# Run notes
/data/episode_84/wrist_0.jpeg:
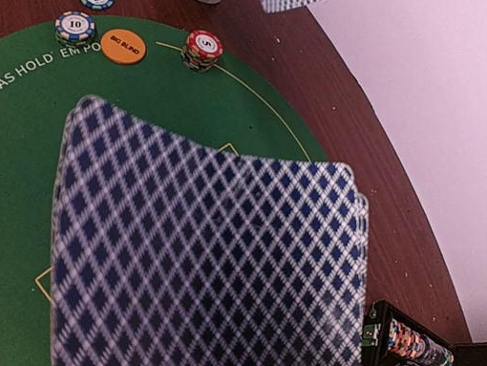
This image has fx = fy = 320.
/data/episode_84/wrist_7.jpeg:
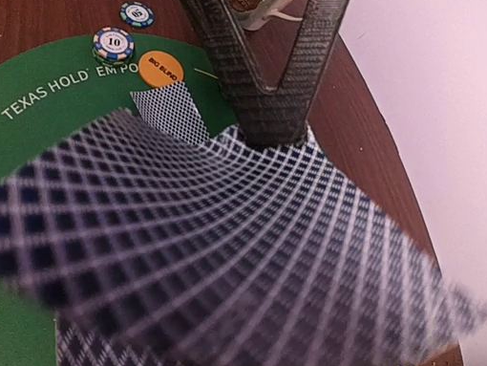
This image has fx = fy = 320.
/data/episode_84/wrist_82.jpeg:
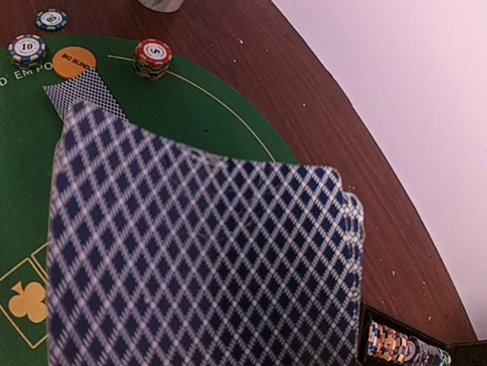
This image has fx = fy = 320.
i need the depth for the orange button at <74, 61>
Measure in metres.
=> approximately 0.296 meters
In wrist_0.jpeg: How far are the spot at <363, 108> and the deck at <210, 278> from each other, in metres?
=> approximately 0.560 meters
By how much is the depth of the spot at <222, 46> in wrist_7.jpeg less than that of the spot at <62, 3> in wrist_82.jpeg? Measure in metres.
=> 0.246 meters
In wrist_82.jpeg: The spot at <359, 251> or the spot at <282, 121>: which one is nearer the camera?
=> the spot at <359, 251>
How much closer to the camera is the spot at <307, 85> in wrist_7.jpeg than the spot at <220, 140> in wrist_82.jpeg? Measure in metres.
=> 0.272 meters
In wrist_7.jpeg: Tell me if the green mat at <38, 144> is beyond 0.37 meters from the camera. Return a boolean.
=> false
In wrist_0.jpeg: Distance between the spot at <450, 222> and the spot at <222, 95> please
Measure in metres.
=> approximately 0.473 meters
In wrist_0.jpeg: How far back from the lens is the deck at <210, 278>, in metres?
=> approximately 0.057 meters
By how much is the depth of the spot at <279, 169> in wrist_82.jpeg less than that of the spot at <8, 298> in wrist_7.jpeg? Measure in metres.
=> 0.101 meters
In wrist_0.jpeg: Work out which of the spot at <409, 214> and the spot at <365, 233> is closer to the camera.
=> the spot at <365, 233>
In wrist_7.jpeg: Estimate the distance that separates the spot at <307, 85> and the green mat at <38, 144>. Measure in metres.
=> approximately 0.221 meters
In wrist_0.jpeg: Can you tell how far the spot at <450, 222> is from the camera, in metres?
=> approximately 0.518 meters
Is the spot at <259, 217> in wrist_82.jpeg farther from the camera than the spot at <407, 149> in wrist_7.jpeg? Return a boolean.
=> false
